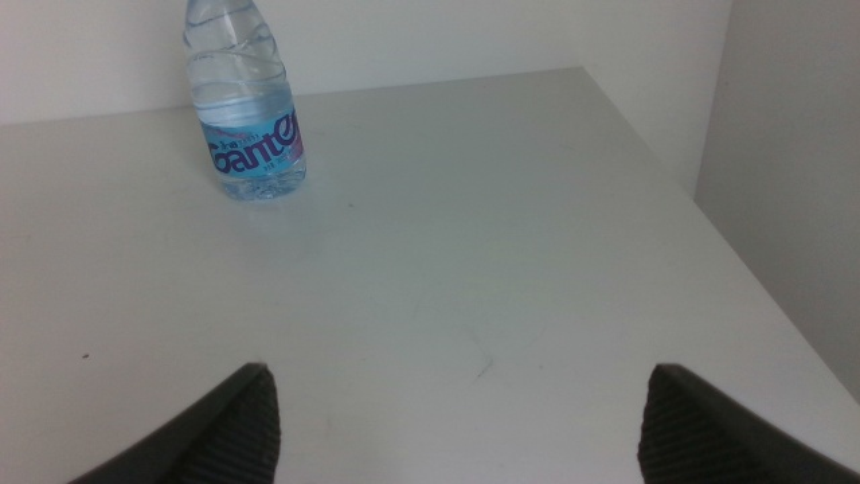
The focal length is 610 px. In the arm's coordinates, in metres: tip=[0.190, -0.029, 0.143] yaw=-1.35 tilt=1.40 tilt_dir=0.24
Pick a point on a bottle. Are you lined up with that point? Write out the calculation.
Bottle: at (237, 73)
Going straight down, the gripper lands: below the image
Offset right in the image ~ -0.136 m
Offset up in the image ~ 0.321 m
Image right, in the arm's axes = (cos(yaw), sin(yaw)) = (cos(-1.35), sin(-1.35)) = (0.219, -0.976)
Image up, in the arm's axes = (-sin(yaw), cos(yaw)) = (0.976, 0.219)
Move = offset right * image right + offset up * image up = -0.136 * (0.219, -0.976) + 0.321 * (0.976, 0.219) = (0.284, 0.203) m
Target = tip + move = (0.190, -0.029) + (0.284, 0.203) = (0.474, 0.174) m
Length of the move = sqrt(0.284**2 + 0.203**2) = 0.349 m
Lined up (within 0.02 m)? 0.349 >= 0.02, so no
